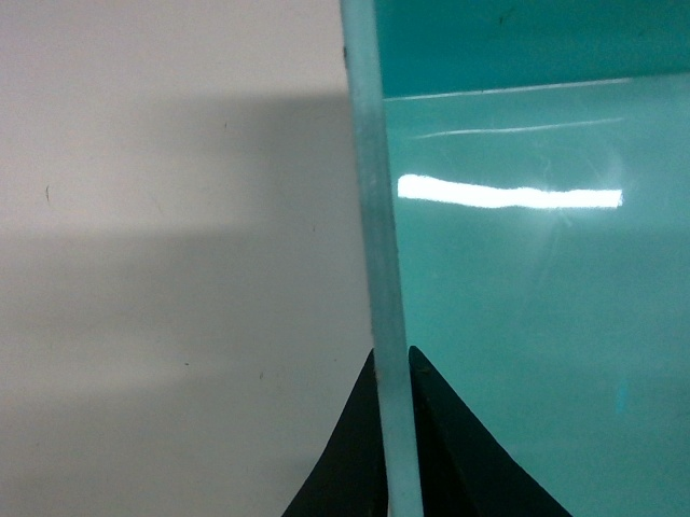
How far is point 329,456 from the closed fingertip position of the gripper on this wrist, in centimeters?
3.5

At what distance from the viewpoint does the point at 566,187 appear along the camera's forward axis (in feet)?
0.486

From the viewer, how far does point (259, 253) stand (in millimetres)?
161

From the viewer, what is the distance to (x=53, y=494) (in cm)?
15.5

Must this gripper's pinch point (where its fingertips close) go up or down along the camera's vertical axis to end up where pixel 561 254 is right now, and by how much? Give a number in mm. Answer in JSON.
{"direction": "up", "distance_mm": 27}

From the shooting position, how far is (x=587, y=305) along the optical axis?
15.1 cm

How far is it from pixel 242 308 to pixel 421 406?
9.6cm

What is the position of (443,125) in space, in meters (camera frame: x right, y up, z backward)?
(0.029, 0.047, -0.144)

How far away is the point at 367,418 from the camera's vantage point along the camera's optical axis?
0.247ft

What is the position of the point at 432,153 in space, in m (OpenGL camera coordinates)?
(0.025, 0.038, -0.143)

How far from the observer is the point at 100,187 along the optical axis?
15.9 cm

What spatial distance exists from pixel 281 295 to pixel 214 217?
38 millimetres

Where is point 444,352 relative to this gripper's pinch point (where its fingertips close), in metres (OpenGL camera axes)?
(0.021, -0.006, -0.046)

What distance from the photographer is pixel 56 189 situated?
15.8 centimetres

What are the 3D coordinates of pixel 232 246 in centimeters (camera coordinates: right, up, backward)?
(-4.5, 0.8, -16.1)

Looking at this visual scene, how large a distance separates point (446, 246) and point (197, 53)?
0.116 m

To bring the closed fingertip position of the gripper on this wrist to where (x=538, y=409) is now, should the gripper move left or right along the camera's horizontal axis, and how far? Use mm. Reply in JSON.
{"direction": "right", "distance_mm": 55}

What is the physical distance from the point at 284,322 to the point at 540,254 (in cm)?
9.3

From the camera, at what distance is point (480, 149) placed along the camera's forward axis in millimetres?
145

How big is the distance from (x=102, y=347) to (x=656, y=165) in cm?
20.6

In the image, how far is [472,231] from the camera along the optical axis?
0.146m

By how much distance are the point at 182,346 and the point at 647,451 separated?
17.1 centimetres
